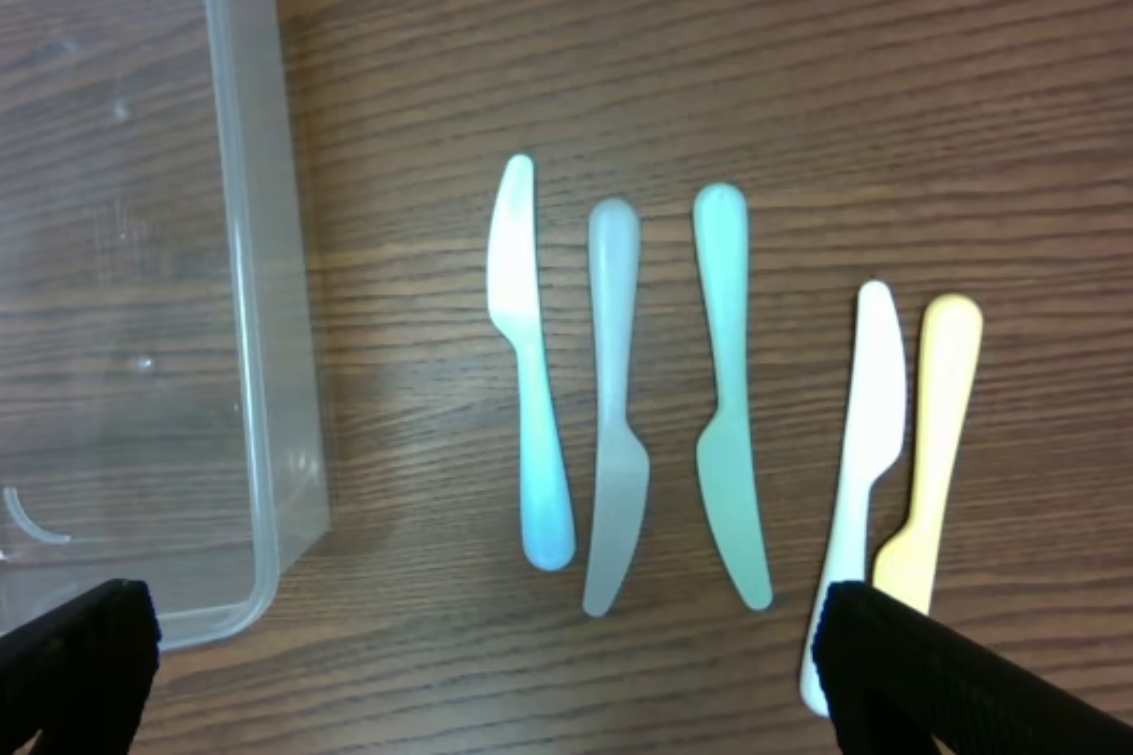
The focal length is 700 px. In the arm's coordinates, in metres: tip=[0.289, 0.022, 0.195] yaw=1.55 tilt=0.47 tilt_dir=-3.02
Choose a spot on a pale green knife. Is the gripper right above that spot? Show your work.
Pale green knife: pixel (719, 214)
Going straight down, the gripper lands at: (512, 464)
Gap right in the image ≈ 0.087 m
Gap up in the image ≈ 0.106 m
Image right, in the arm's axes = (cos(yaw), sin(yaw)) = (cos(1.55), sin(1.55)) = (0.021, 1.000)
Image up, in the arm's axes = (-sin(yaw), cos(yaw)) = (-1.000, 0.021)
Move = gap right · image right + gap up · image up = 0.087 · (0.021, 1.000) + 0.106 · (-1.000, 0.021) = (-0.104, 0.089) m
New position = tip + move = (0.289, 0.022) + (-0.104, 0.089) = (0.185, 0.111) m
Length of the move = √((-0.104)² + 0.089²) = 0.137 m
Lined up (within 0.02 m)? 0.137 ≥ 0.02, so no
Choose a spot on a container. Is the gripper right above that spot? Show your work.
Container: pixel (44, 119)
Going straight down, the gripper lands at: (512, 464)
Gap right in the image ≈ -0.223 m
Gap up in the image ≈ 0.160 m
Image right, in the arm's axes = (cos(yaw), sin(yaw)) = (cos(1.55), sin(1.55)) = (0.021, 1.000)
Image up, in the arm's axes = (-sin(yaw), cos(yaw)) = (-1.000, 0.021)
Move = gap right · image right + gap up · image up = -0.223 · (0.021, 1.000) + 0.160 · (-1.000, 0.021) = (-0.165, -0.220) m
New position = tip + move = (0.289, 0.022) + (-0.165, -0.220) = (0.124, -0.198) m
Length of the move = √((-0.165)² + (-0.220)²) = 0.275 m
Lined up (within 0.02 m)? 0.275 ≥ 0.02, so no
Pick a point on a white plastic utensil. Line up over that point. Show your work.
White plastic utensil: pixel (613, 229)
Going straight down, the gripper lands at: (512, 464)
Gap right in the image ≈ 0.043 m
Gap up in the image ≈ 0.101 m
Image right, in the arm's axes = (cos(yaw), sin(yaw)) = (cos(1.55), sin(1.55)) = (0.021, 1.000)
Image up, in the arm's axes = (-sin(yaw), cos(yaw)) = (-1.000, 0.021)
Move = gap right · image right + gap up · image up = 0.043 · (0.021, 1.000) + 0.101 · (-1.000, 0.021) = (-0.100, 0.045) m
New position = tip + move = (0.289, 0.022) + (-0.100, 0.045) = (0.189, 0.067) m
Length of the move = √((-0.100)² + 0.045²) = 0.110 m
Lined up before the move (within 0.02 m)? 0.110 ≥ 0.02, so no
